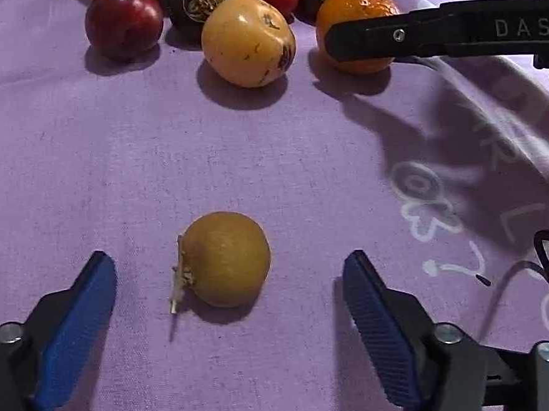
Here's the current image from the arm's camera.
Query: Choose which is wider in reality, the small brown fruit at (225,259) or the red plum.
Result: red plum
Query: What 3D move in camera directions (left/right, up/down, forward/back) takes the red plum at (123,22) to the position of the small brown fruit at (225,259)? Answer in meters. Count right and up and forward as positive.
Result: 0.049, -0.091, -0.066
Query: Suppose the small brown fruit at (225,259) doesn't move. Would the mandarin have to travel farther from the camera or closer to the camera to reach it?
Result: closer
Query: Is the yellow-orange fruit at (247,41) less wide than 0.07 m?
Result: Yes
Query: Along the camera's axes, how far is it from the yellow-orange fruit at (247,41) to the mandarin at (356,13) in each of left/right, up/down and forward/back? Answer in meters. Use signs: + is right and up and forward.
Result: 0.055, 0.022, 0.015
